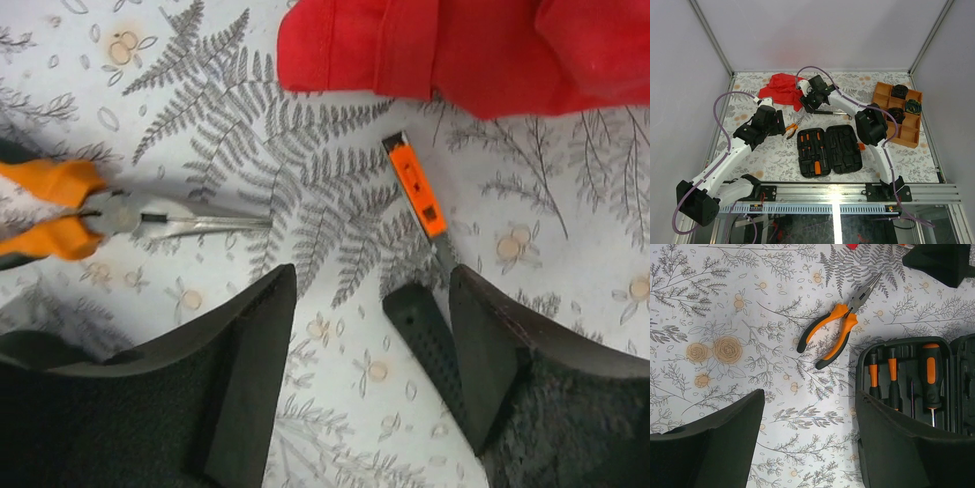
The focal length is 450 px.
Find which of the loose screwdriver at pixel 415,193 and the red cloth at pixel 578,14 is closer to the robot's fingertips. Answer: loose screwdriver
